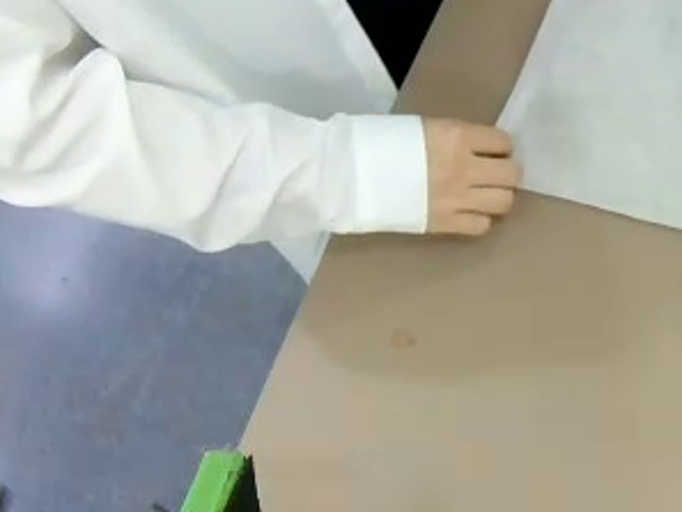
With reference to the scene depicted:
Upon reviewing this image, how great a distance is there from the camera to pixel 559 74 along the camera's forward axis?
27.57 inches

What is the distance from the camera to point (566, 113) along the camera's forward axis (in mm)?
683

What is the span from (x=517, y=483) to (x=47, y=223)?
192.3cm

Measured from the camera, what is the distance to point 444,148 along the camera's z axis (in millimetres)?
622

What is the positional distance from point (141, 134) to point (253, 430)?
0.894ft

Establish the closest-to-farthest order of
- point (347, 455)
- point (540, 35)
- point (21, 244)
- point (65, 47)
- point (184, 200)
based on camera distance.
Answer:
1. point (65, 47)
2. point (184, 200)
3. point (347, 455)
4. point (540, 35)
5. point (21, 244)

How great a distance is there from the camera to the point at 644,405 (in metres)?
0.568

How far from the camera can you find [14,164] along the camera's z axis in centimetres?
52.8

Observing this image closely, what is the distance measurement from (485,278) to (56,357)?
164.0 centimetres

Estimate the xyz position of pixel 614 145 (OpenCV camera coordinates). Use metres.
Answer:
(0.223, -0.091, 0.654)

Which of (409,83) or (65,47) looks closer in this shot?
(65,47)

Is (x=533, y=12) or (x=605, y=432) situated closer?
(x=605, y=432)

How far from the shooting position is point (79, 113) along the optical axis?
53.3cm

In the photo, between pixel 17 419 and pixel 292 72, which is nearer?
pixel 292 72

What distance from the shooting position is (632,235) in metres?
0.619

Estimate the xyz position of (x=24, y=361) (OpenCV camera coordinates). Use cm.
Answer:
(-84.3, 27.5, 208.8)

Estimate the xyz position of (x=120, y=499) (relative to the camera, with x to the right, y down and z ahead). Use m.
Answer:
(-0.515, 0.546, 1.807)

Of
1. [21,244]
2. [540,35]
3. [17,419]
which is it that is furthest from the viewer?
[21,244]

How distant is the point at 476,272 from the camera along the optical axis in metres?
0.664

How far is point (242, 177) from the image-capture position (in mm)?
595

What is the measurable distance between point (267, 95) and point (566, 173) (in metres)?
0.254

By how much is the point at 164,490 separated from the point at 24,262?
2.696ft

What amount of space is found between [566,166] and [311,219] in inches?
8.52
